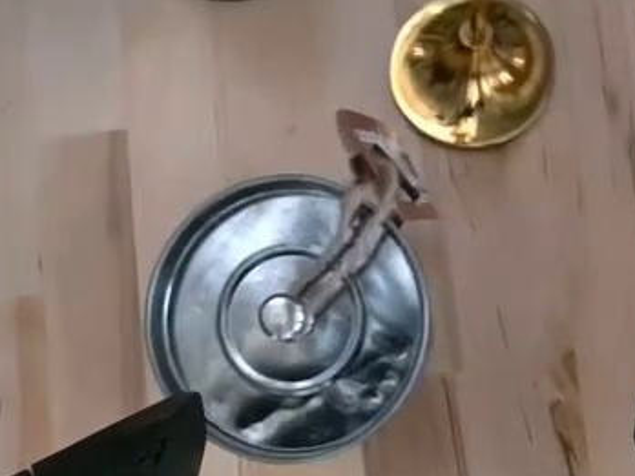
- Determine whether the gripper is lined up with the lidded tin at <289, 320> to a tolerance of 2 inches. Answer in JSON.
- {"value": true}
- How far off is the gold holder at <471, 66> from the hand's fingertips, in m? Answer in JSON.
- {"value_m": 0.174}
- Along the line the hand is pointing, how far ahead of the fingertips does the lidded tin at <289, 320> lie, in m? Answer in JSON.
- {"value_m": 0.046}
